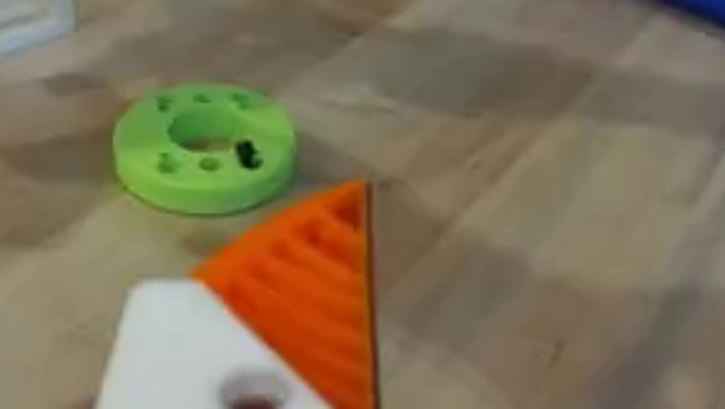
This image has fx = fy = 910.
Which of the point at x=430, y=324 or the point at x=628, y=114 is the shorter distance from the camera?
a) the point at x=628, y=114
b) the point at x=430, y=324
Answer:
b
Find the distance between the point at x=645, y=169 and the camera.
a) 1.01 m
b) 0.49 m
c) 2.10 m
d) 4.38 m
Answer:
b
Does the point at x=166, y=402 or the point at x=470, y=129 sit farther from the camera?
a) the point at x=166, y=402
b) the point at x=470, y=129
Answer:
b
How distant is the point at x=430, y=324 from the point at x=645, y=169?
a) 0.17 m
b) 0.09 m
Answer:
a
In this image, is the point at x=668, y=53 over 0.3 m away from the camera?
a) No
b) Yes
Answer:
b
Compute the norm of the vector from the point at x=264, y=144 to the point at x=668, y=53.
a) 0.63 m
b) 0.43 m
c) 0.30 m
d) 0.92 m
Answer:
c
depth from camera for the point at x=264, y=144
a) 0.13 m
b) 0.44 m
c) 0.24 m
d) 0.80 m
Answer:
b
